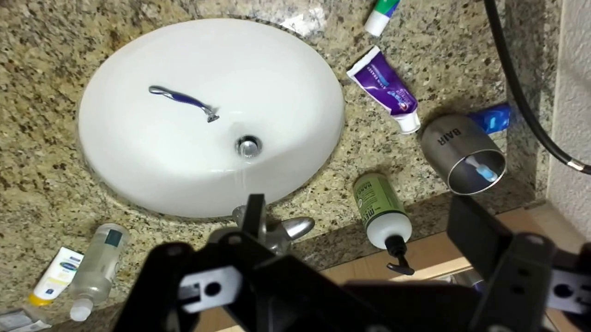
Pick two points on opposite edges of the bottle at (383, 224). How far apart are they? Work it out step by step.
True size ~ 6.6 cm
Edges: (365, 231), (407, 217)
Apparent size = sqrt((407 - 365)**2 + (231 - 217)**2) = 44 px
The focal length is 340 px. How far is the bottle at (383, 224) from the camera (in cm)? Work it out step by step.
Distance from the camera = focal length * true size / apparent size = 340 * 6.6 / 44 = 51.0 cm
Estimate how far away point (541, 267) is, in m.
0.095
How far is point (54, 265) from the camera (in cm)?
64.3
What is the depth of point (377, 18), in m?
0.412
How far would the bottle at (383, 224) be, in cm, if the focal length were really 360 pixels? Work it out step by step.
Distance from the camera = focal length * true size / apparent size = 360 * 6.6 / 44 = 54.0 cm
